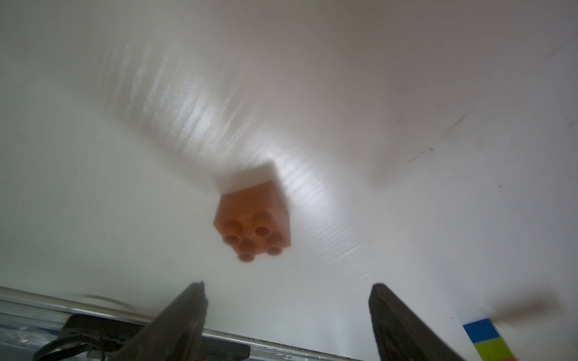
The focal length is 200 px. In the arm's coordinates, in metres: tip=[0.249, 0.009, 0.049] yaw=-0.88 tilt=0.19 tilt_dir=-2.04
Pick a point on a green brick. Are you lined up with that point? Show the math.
Green brick: at (492, 350)
Spot straight below the gripper: (285, 253)
Gap right in the picture: about 0.256 m
Gap up in the picture: about -0.213 m
Picture right, in the arm's axes = (cos(yaw), sin(yaw)) = (cos(-0.88), sin(-0.88)) = (0.637, -0.771)
Picture up, in the arm's axes = (-sin(yaw), cos(yaw)) = (0.771, 0.637)
Move = gap right * picture right + gap up * picture up = 0.256 * (0.637, -0.771) + (-0.213) * (0.771, 0.637) = (-0.001, -0.333) m
Target = tip + move = (0.249, 0.009) + (-0.001, -0.333) = (0.248, -0.324) m
Distance to move = sqrt((-0.001)^2 + (-0.333)^2) = 0.333 m
Lined up (within 0.02 m)? 0.333 >= 0.02, so no
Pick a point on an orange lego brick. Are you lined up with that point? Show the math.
Orange lego brick: at (251, 218)
Spot straight below the gripper: (285, 253)
Gap right in the picture: about -0.016 m
Gap up in the picture: about 0.023 m
Picture right, in the arm's axes = (cos(yaw), sin(yaw)) = (cos(-0.88), sin(-0.88)) = (0.637, -0.771)
Picture up, in the arm's axes = (-sin(yaw), cos(yaw)) = (0.771, 0.637)
Move = gap right * picture right + gap up * picture up = -0.016 * (0.637, -0.771) + 0.023 * (0.771, 0.637) = (0.008, 0.027) m
Target = tip + move = (0.249, 0.009) + (0.008, 0.027) = (0.257, 0.036) m
Distance to move = sqrt(0.008^2 + 0.027^2) = 0.028 m
Lined up (within 0.02 m)? 0.028 >= 0.02, so no
